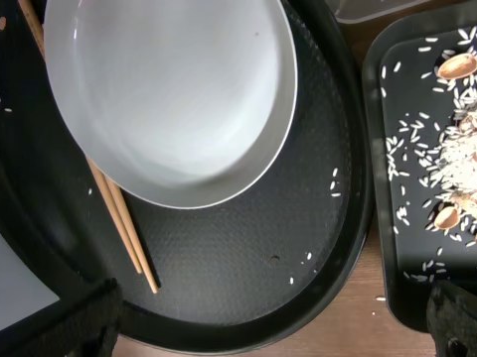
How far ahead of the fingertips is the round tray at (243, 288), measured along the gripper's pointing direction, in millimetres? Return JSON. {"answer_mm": 143}
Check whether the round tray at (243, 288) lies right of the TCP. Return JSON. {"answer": false}
